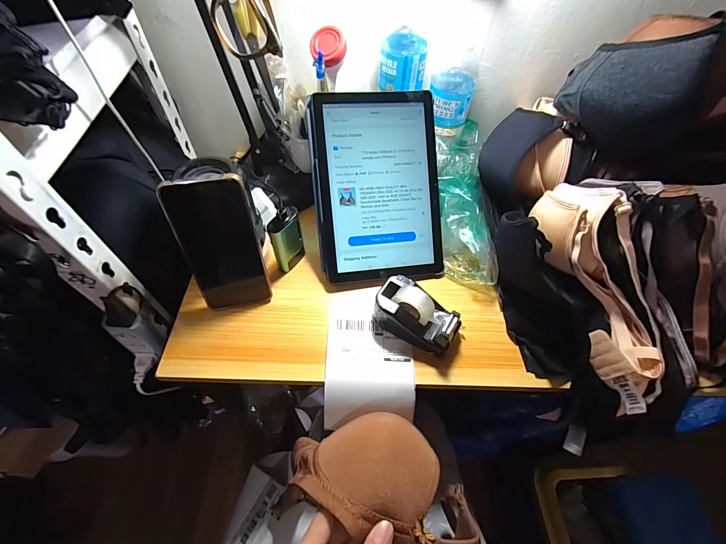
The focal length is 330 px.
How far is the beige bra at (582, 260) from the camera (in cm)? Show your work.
Opposite edges: (562, 183), (645, 412)
True size: about 27.3 cm
Size in pixels = sqrt((645 - 562)^2 + (412 - 183)^2) = 244 px
Depth = focal length * true size / size in pixels = 330 * 27.3 / 244 = 36.9 cm
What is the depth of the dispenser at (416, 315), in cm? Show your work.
Opposite edges: (377, 293), (454, 338)
True size: about 10.5 cm
Size in pixels = sqrt((454 - 377)^2 + (338 - 293)^2) = 89 px
Depth = focal length * true size / size in pixels = 330 * 10.5 / 89 = 38.9 cm
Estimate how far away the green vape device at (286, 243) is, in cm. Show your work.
Opposite edges: (280, 209), (291, 269)
True size: about 7.9 cm
Size in pixels = sqrt((291 - 280)^2 + (269 - 209)^2) = 61 px
Depth = focal length * true size / size in pixels = 330 * 7.9 / 61 = 42.7 cm
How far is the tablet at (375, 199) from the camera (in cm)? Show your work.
Opposite edges: (367, 92), (380, 281)
True size: about 24.6 cm
Size in pixels = sqrt((380 - 367)^2 + (281 - 92)^2) = 189 px
Depth = focal length * true size / size in pixels = 330 * 24.6 / 189 = 43.0 cm
